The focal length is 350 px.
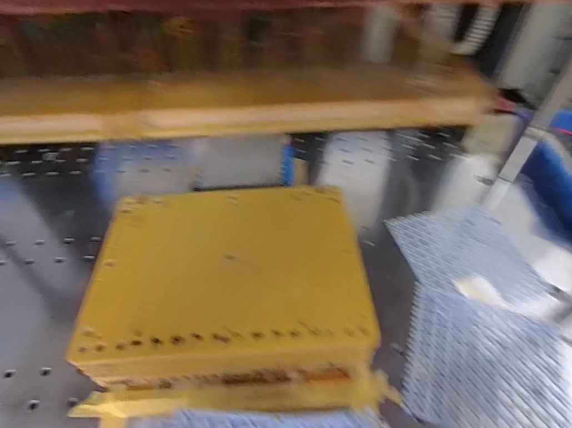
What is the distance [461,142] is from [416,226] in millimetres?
185

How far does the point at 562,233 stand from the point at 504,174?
95 mm

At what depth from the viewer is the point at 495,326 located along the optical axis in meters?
0.321

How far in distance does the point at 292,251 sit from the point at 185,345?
0.104 meters

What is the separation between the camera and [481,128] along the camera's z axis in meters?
0.471

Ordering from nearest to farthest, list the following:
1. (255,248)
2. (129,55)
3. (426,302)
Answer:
1. (129,55)
2. (255,248)
3. (426,302)

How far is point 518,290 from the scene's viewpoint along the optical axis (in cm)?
34.6

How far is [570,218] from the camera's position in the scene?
0.394 m

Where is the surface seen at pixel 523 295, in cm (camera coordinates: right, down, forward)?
(23.0, 7.9, 34.3)

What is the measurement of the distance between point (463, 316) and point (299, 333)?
0.186 m

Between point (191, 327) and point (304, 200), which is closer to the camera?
point (191, 327)

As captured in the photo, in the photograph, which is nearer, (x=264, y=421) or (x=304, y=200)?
(x=264, y=421)

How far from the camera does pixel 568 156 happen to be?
1.391 ft

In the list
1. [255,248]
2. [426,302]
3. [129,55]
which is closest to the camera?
[129,55]

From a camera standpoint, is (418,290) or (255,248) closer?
(255,248)

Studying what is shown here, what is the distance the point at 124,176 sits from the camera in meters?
0.476

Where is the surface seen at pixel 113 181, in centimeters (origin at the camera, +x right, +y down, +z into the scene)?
(-22.9, -4.4, 46.8)

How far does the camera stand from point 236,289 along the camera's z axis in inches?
9.90

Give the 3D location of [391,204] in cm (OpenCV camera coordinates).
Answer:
(19.5, -1.7, 65.4)

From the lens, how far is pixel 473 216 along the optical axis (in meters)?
0.410

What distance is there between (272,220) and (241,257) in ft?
0.149

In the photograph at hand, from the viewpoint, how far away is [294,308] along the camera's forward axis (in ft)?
0.792
